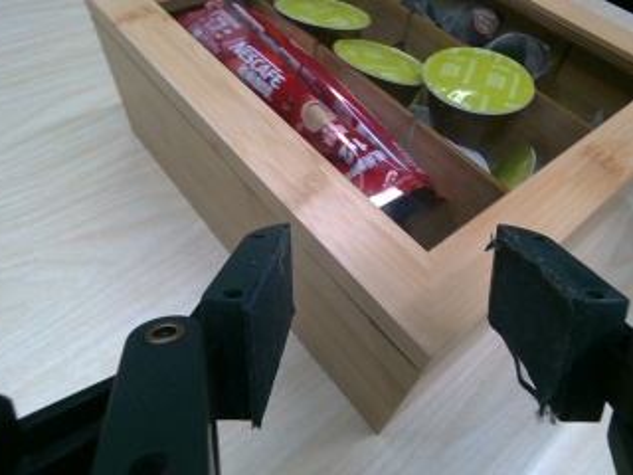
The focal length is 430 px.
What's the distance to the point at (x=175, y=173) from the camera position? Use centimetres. The point at (x=175, y=173) appears at a camera distance of 24.0 cm.
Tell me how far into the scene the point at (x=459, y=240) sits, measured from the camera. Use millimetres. The z-distance from the camera to the point at (x=459, y=240) is 130 mm.
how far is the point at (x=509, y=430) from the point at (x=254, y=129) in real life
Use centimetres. Measured point to point, the point at (x=254, y=129) and the point at (x=509, y=430) are 16.4 cm apart.
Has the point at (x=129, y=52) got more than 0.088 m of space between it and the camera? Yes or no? Yes
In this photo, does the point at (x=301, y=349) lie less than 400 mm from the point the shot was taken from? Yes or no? Yes
